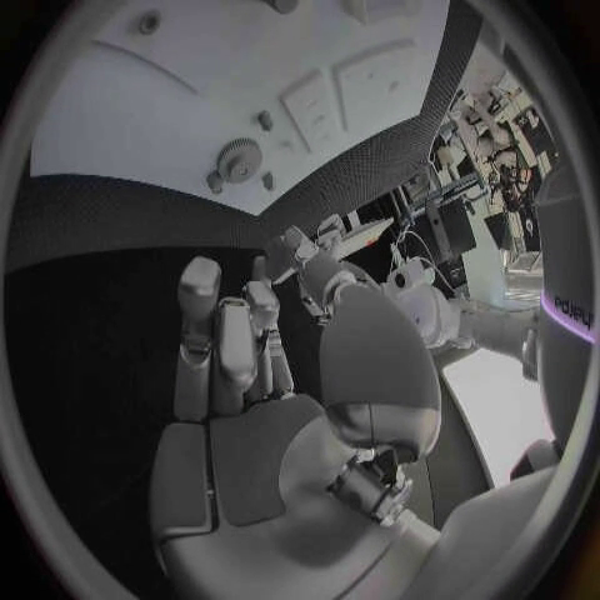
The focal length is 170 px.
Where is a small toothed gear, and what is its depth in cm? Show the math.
Location: (240, 159)
Edges: (240, 139), (240, 181)
Apparent size = 181 - 139 = 42 px
Real size: about 4.6 cm
Depth = focal length * real size / apparent size = 170 * 4.6 / 42 = 18.6 cm
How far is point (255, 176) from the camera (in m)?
0.242
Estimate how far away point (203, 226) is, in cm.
29.4
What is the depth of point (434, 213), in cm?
89.9
